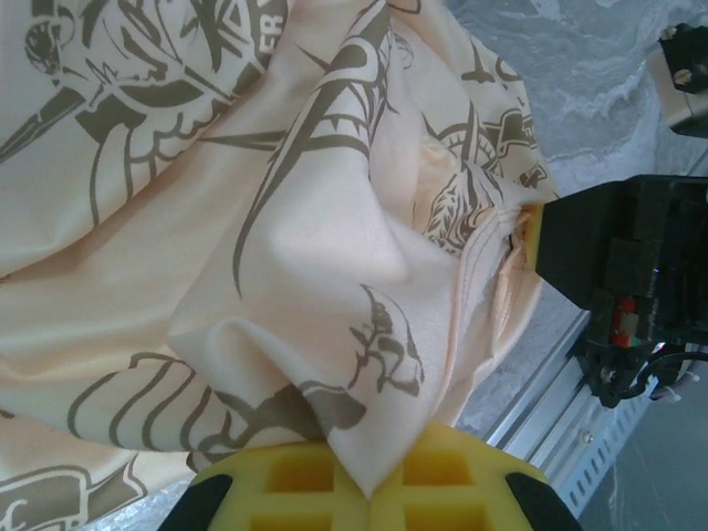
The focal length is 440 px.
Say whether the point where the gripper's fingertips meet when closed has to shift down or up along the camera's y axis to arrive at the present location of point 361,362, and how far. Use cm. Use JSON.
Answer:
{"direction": "up", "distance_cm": 2.0}

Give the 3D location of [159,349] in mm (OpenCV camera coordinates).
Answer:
(-61, 25, 132)

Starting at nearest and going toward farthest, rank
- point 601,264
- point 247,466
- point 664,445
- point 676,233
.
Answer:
1. point 247,466
2. point 676,233
3. point 601,264
4. point 664,445

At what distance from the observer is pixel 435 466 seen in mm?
71

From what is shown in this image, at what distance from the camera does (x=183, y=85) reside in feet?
0.433

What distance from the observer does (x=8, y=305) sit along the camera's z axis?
125mm

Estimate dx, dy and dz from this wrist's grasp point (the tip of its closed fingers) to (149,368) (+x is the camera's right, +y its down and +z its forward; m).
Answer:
(-0.064, -0.004, 0.036)

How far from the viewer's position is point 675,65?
16.9cm

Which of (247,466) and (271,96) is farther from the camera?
(271,96)

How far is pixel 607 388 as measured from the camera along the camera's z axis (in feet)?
1.115

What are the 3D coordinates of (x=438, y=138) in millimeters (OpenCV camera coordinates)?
(37, -59, 202)

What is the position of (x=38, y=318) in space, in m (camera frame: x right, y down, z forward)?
(-0.095, 0.015, 0.126)

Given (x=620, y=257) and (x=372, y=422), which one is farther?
(x=620, y=257)

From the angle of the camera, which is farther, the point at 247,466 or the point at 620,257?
the point at 620,257

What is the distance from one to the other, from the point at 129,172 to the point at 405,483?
0.115 m

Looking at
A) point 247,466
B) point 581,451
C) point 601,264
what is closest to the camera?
point 247,466

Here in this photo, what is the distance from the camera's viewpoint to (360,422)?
0.218 ft

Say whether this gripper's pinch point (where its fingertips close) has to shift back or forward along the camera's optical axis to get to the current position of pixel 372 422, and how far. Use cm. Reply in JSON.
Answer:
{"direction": "back", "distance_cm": 2.6}

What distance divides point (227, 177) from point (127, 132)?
0.031 meters

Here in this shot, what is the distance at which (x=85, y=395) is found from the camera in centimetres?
12.2

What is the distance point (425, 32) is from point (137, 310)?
0.176m

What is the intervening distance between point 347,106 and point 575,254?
0.143 metres

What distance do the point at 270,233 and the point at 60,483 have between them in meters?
0.116

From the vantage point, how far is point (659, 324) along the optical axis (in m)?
0.163

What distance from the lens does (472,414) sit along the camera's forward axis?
0.273 m

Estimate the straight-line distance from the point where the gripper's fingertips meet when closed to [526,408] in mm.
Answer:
246
